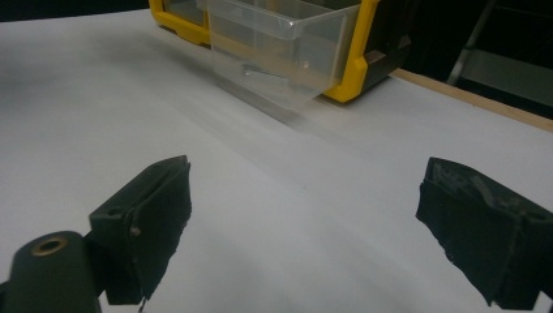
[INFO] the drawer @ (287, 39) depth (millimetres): 212
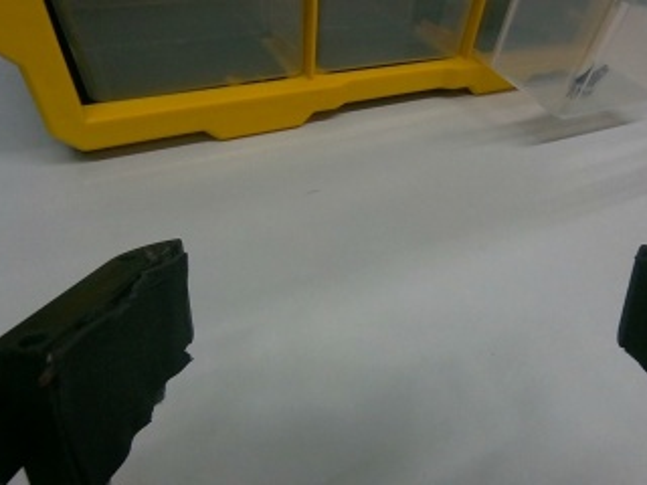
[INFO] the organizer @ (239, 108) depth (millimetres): 245
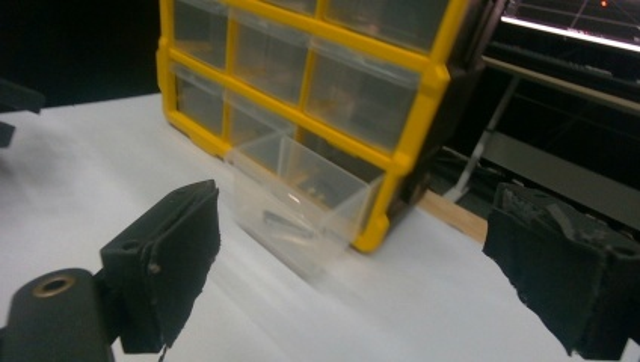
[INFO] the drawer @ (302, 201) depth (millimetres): 259
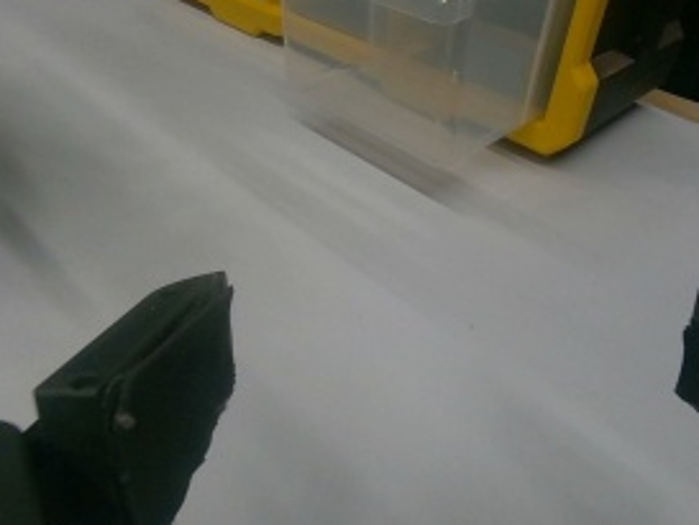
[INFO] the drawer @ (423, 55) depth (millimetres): 228
